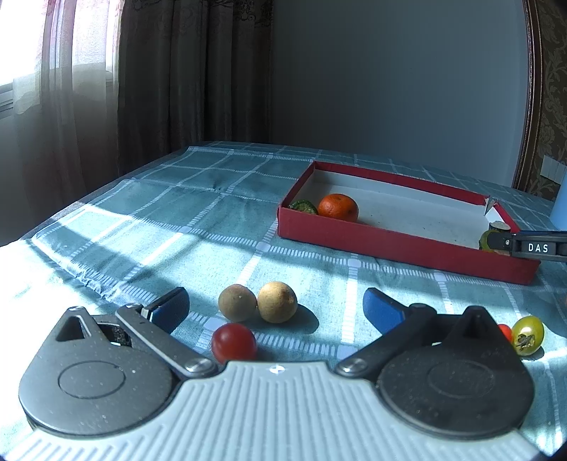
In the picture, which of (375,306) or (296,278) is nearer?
(375,306)

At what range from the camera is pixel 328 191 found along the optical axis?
0.384 meters

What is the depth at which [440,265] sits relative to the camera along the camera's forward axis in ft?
0.736

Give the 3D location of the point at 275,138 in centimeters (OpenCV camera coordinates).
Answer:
(-1.1, -46.2, 135.1)

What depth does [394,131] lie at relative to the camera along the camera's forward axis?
3.449 feet

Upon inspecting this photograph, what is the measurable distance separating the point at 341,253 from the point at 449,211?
0.751 feet

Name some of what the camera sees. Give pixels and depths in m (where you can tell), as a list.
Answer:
- dark green fruit (302,206): 0.266 m
- red cherry tomato (234,342): 0.132 m
- yellow-green tomato (528,334)
- red tray (400,243): 0.228 m
- small red fruit (505,332)

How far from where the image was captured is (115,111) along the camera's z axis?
0.605 m

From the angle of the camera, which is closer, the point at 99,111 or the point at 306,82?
the point at 99,111

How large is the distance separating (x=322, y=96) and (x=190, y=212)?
107.2 cm

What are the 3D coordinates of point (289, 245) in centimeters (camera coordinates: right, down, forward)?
(1.2, 2.0, 26.3)

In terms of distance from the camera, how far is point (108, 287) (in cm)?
18.5

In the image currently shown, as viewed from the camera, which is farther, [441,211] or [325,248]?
[441,211]

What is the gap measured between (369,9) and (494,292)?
4.080ft

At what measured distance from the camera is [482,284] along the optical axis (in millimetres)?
204

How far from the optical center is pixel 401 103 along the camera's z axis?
3.207 ft

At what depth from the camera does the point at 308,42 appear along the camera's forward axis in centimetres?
104.8

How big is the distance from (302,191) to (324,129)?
3.216ft
